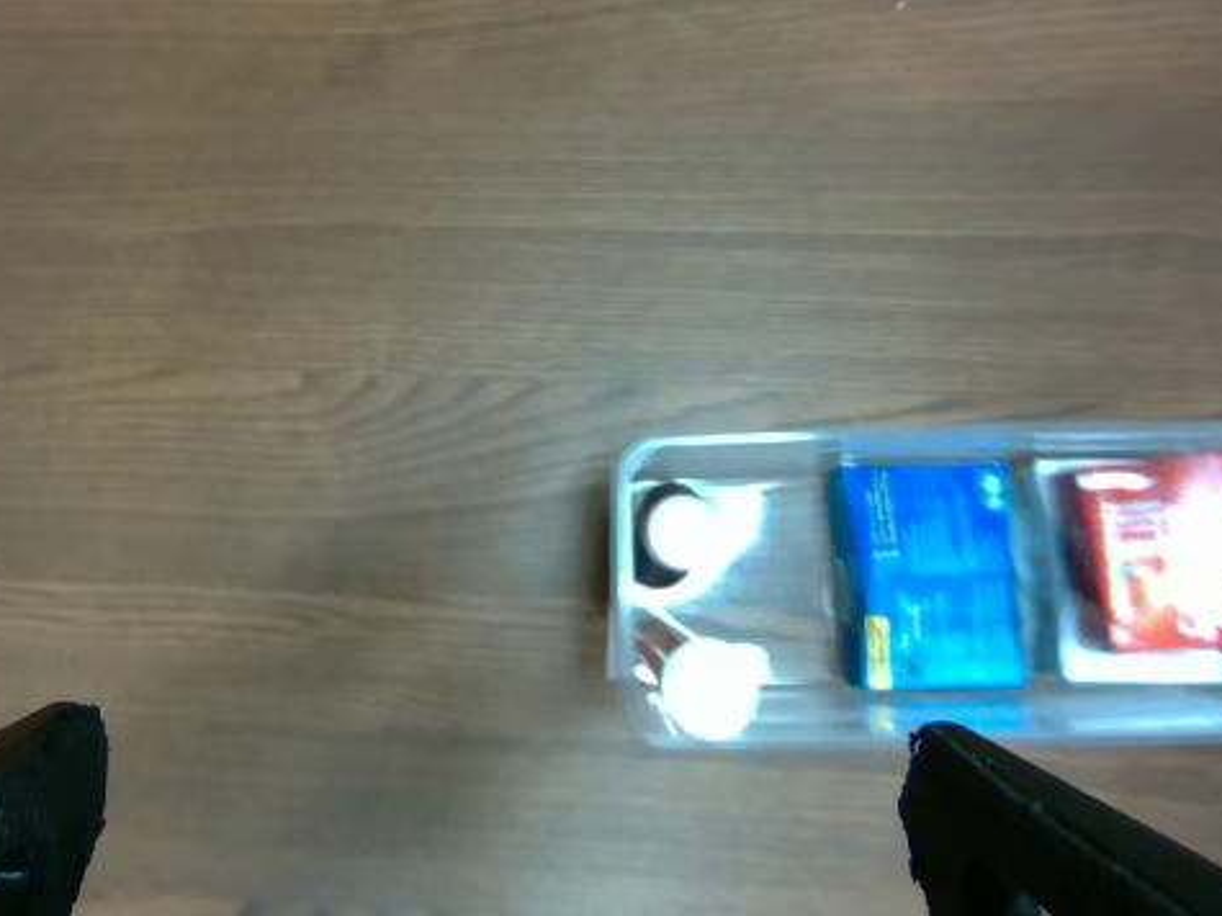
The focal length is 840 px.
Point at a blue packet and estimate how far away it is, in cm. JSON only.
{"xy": [930, 623], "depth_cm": 40.8}
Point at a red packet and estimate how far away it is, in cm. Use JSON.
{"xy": [1182, 580], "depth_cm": 37.3}
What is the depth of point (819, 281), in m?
0.471
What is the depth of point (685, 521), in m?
0.341
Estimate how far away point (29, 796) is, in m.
0.081
